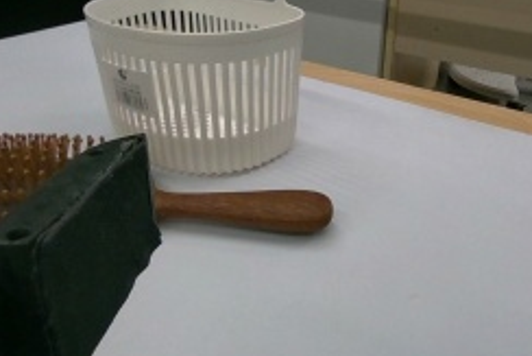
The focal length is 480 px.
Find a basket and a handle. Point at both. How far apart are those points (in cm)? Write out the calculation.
Basket: pixel (197, 46), depth ≈ 27.8 cm
Handle: pixel (277, 210), depth ≈ 26.7 cm
Gap across the image ≈ 10.5 cm
Depth gap = 27.8 − 26.7 = 1.1 cm
Straight-line distance = √(gap across the image² + depth gap²) = √(10.5² + 1.1²) = 10.6 cm
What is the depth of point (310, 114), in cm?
42.0
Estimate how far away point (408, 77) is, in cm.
178.5
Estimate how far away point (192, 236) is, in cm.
26.8
